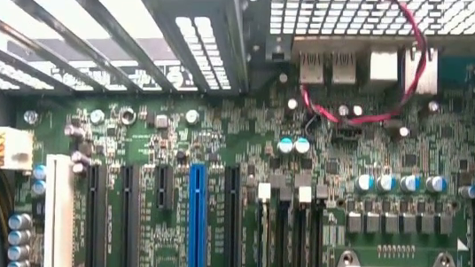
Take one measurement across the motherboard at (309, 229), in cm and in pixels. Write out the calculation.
Real size ≈ 26.7 cm
Edges: (32, 235), (470, 227)
Size in pixels = √((470 - 32)² + (235 - 227)²) = 438 px
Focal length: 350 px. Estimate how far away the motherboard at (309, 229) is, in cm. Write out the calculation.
Distance = focal length × real size / size in pixels = 350 × 26.7 / 438 = 21.3 cm
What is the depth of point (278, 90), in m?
0.21
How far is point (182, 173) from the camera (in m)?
0.21
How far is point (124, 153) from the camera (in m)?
0.21
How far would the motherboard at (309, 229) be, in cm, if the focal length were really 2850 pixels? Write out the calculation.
Distance = focal length × real size / size in pixels = 2850 × 26.7 / 438 = 173.7 cm
